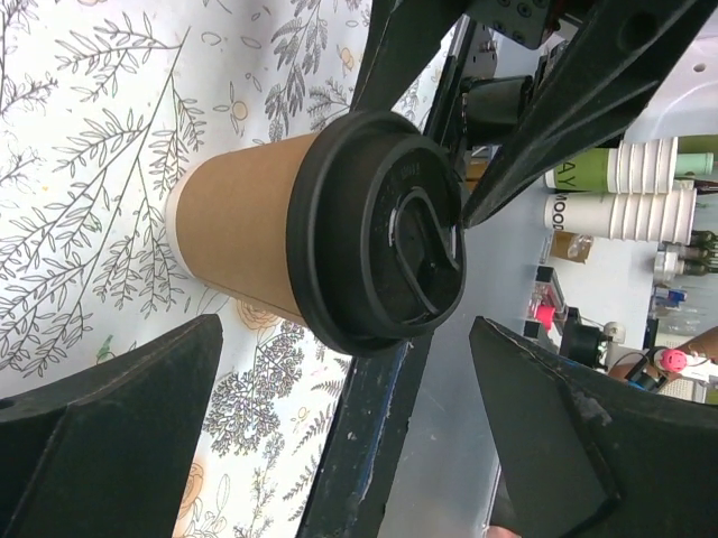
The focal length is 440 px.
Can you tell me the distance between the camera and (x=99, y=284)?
0.569 feet

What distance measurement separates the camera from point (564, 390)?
3.38 inches

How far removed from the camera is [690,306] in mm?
2247

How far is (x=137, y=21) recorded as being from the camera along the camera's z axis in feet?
0.566

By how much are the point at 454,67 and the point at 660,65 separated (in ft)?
0.964

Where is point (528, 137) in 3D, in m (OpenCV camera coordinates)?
(0.059, -0.045, 0.144)

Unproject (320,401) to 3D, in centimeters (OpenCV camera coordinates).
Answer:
(-2.1, 8.9, 30.3)

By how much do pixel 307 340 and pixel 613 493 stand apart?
0.227 metres

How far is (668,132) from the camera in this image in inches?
13.48

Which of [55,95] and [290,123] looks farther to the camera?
[290,123]

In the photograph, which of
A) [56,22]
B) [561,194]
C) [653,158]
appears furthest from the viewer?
[561,194]

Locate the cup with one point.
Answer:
(241,230)

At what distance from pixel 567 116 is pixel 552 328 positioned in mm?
875

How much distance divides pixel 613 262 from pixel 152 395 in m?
2.440

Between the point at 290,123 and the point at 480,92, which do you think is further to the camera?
the point at 480,92

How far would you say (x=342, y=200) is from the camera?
128mm

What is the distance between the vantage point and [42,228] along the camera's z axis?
155mm

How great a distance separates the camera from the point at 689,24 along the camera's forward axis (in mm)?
127
